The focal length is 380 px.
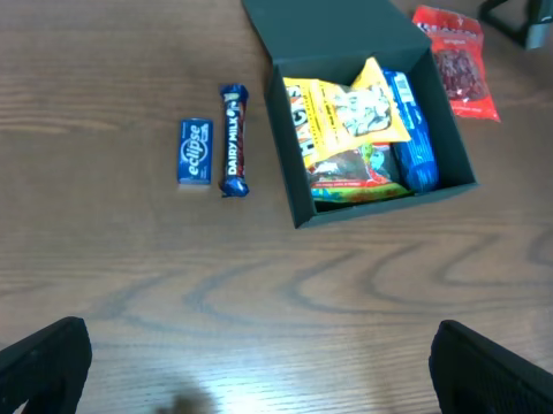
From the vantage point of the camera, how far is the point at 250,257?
1.470 feet

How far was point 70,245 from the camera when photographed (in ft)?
1.365

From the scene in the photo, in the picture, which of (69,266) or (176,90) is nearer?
(69,266)

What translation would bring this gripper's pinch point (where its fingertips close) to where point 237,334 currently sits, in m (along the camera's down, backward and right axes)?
(0.112, -0.331, -0.039)

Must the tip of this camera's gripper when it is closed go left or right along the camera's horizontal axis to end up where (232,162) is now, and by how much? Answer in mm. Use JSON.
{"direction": "left", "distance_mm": 47}

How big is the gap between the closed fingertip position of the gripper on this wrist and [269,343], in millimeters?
357

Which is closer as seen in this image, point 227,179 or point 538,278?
point 227,179

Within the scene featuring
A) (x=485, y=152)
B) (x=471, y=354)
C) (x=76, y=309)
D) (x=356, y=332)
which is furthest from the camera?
(x=485, y=152)

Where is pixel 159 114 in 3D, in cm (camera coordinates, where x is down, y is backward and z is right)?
(-11.8, -46.7, -14.9)

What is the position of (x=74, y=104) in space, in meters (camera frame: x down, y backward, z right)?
(-0.129, -0.452, -0.253)

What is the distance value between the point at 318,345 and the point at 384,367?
83mm

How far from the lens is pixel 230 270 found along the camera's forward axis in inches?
17.34

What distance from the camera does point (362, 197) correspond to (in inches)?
17.70

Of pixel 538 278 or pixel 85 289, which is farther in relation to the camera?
pixel 538 278

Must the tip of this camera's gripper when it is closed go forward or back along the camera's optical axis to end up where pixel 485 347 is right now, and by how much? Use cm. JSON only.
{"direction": "back", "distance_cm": 1.7}

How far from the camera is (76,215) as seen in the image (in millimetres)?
424

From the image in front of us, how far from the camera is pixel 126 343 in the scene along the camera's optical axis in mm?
404

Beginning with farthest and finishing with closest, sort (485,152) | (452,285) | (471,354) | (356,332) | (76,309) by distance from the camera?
1. (485,152)
2. (452,285)
3. (356,332)
4. (76,309)
5. (471,354)

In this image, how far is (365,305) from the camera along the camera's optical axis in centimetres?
45.9

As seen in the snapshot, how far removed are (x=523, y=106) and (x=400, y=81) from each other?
22.0 centimetres

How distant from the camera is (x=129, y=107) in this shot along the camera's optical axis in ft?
1.518

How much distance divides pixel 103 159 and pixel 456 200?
0.459 m

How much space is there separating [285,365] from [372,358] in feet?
0.345

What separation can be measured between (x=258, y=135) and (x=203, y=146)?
78mm

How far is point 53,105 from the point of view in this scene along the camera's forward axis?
447 mm

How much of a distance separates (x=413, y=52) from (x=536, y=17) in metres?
0.136

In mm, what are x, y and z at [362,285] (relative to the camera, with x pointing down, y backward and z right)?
(97, -464, 104)
